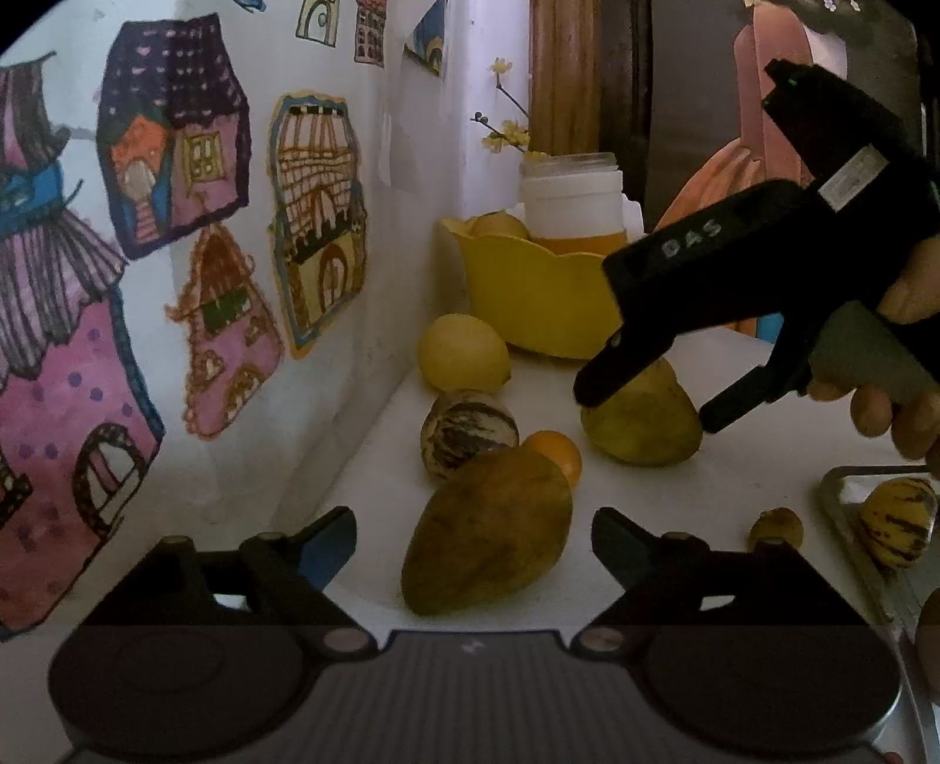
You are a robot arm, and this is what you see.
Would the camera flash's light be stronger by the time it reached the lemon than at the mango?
no

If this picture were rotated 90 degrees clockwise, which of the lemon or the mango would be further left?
the mango

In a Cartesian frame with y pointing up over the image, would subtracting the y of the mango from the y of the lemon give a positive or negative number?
positive

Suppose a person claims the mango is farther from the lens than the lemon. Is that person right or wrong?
wrong

